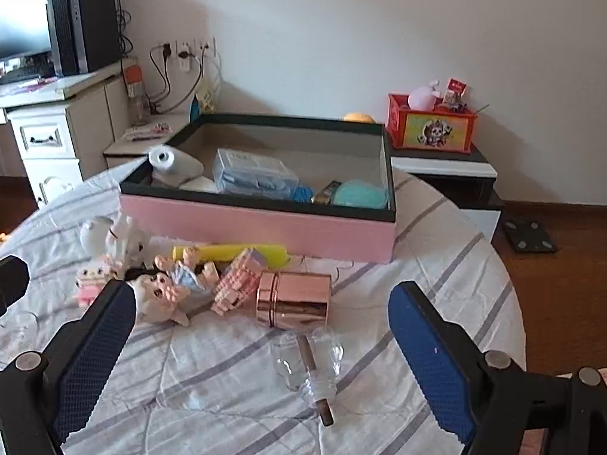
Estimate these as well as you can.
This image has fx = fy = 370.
(1) The rose-gold canister is fixed in place; which horizontal direction should the red crate located at (440, 128) be shifted to reach it?
Solution: Left
(2) I'm curious, is the rose-gold canister wider than 3.4 centimeters?
Solution: Yes
(3) To reach the red crate located at (440, 128), which vertical direction in the picture must the rose-gold canister travel?
Solution: Up
(4) With the pink box located at (321, 150) as the goal, is the required motion of the red crate located at (440, 128) to the left or to the right in the image?
Solution: Left
(5) Imagine the robot picked up the red crate located at (440, 128) and placed it at the pink box located at (321, 150). Would it have moved the object closer to the camera or farther from the camera?
Solution: Closer
(6) Down or up in the picture: which way must the pink box located at (321, 150) go to end up at the rose-gold canister?
Solution: Down
(7) Which way does the rose-gold canister need to move relative to the camera to reach the red crate located at (440, 128), farther or closer?
Solution: Farther
